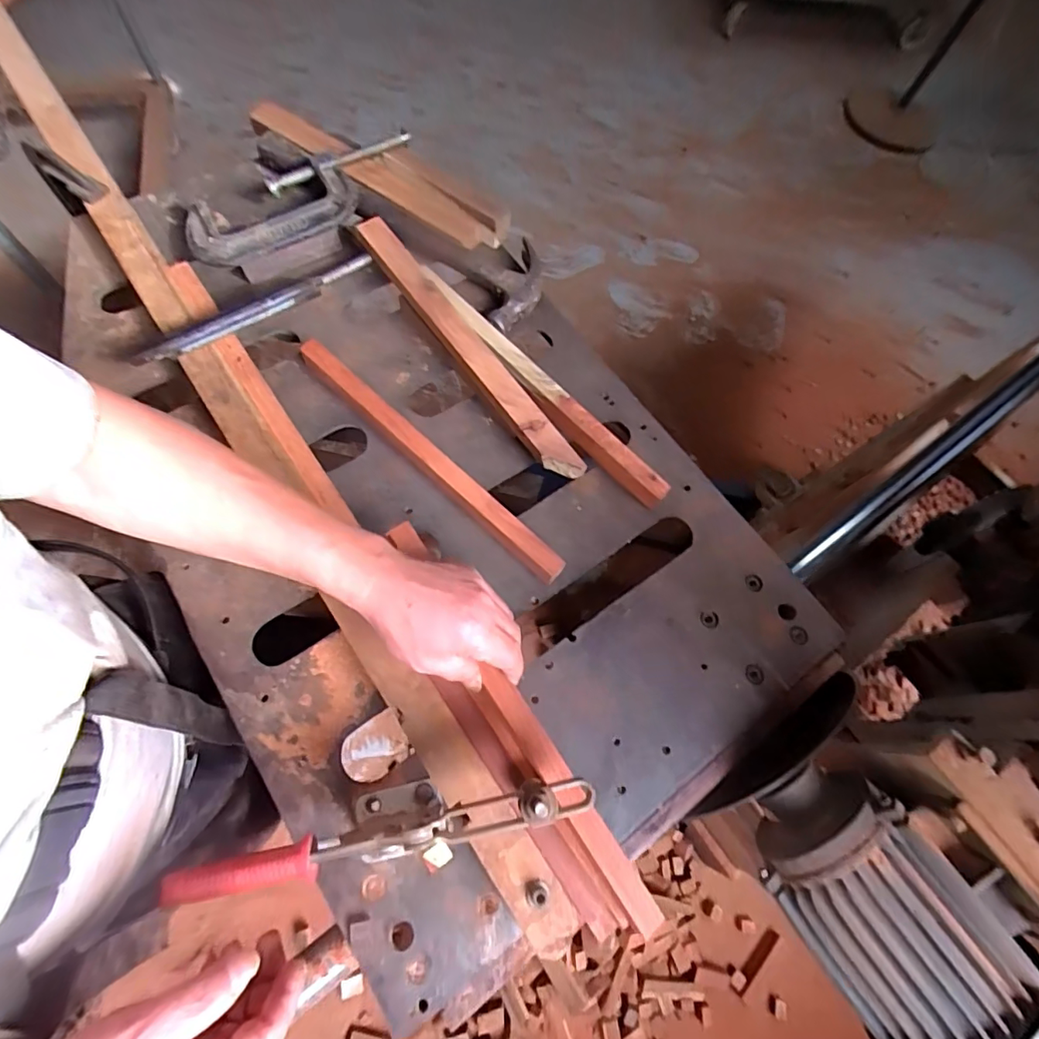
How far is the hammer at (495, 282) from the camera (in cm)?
64.1
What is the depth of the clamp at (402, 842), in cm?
37.9
